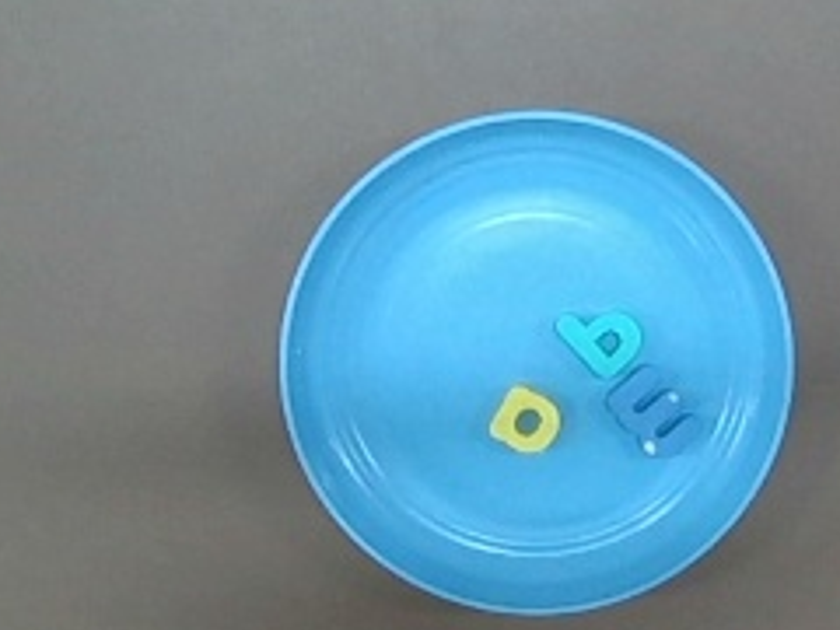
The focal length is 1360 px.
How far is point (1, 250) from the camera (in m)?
0.526
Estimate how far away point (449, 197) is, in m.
0.527
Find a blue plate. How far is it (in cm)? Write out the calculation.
Location: (540, 330)
Edge pixels: (281, 364), (792, 364)
Size in pixels = 792 - 281 = 511 px
Physical size ≈ 19.8 cm
Depth = focal length × physical size / size in pixels = 1360 × 19.8 / 511 = 52.7 cm
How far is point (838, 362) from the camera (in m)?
0.558
